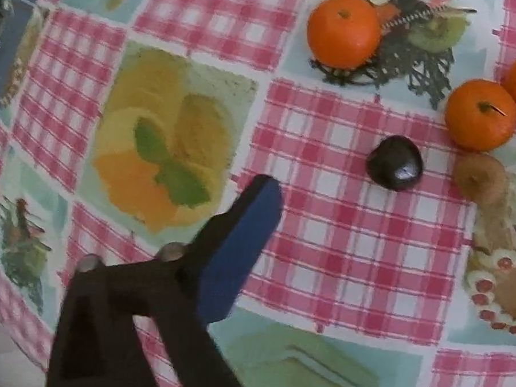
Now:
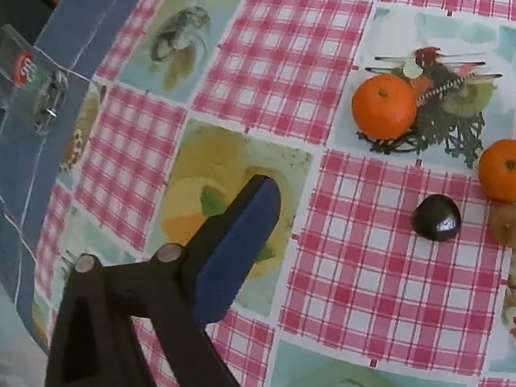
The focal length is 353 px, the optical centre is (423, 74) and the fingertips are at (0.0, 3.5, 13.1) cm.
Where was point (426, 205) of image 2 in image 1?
[384, 147]
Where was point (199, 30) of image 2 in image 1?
out of view
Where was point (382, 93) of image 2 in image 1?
[341, 16]
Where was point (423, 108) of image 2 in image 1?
[387, 37]
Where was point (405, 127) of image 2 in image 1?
[364, 57]
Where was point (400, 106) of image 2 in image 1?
[361, 33]
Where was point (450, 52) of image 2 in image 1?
out of view
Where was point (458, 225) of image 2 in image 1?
[419, 173]
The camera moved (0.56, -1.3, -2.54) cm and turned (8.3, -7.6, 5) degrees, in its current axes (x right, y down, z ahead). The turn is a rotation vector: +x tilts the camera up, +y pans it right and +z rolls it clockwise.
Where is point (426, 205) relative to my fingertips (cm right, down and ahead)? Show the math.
In image 1: (384, 147)
Lens distortion: small
With the camera's turn undone = (384, 147) rotated by (-8.3, 7.6, -5) degrees = (439, 203)
Parallax in x = 439 - 426 = 13 px
Pixels from centre = 439 - 423 = 16 px
Depth = (focal length × move right - pixels from centre × move ahead) / parallax = (353 × 0.56 - 16 × (-2.54)) / 13 = (197.68 - (-40.64)) / 13 = 238.32 / 13 = 18.3 cm
Right of the camera ≈ 0.2 cm
Down from the camera ≈ 7.2 cm
From the fingertips = (right, down, depth) - fingertips = (0.2, 7.2, 18.3) - (0.0, 3.5, 13.1) = (0.2, 3.7, 5.2) cm
Would the fingertips close on that exact spot? no
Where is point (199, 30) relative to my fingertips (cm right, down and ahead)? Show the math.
In image 1: out of view, so can't triangulate
Depth ≈ 27.7 cm
Right of the camera ≈ -20.6 cm
Down from the camera ≈ -4.1 cm
From the fingertips = (right, down, depth) - fingertips = (-20.6, -4.1, 27.7) - (0.0, 3.5, 13.1) = (-20.6, -7.6, 14.6) cm
Would the fingertips close on that exact spot? no
